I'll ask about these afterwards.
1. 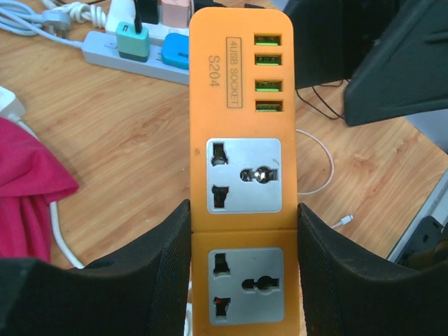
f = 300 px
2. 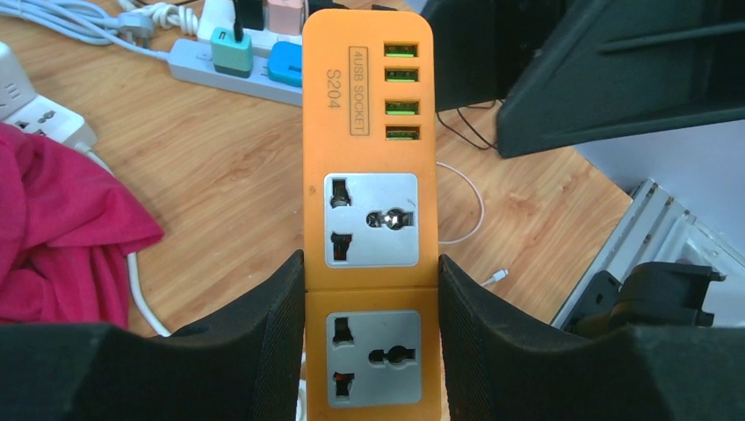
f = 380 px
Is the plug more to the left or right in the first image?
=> Left
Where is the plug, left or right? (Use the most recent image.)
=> Left
